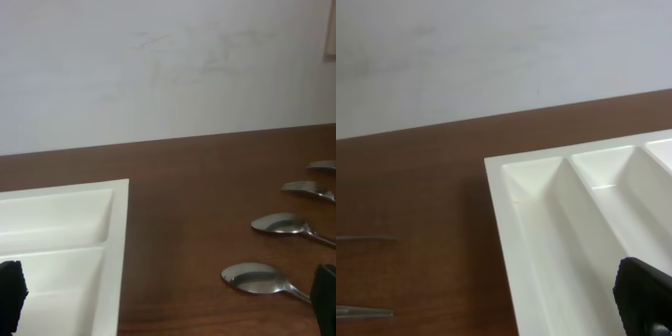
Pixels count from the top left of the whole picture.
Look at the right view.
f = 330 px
Prompt: Would you say the tray at 625,211 is left or right of the gripper?
Response: right

Prompt: How far ahead of the fingertips is the tray at 625,211, measured along the gripper's pointing direction (centimetres)?
Response: about 23.3 cm

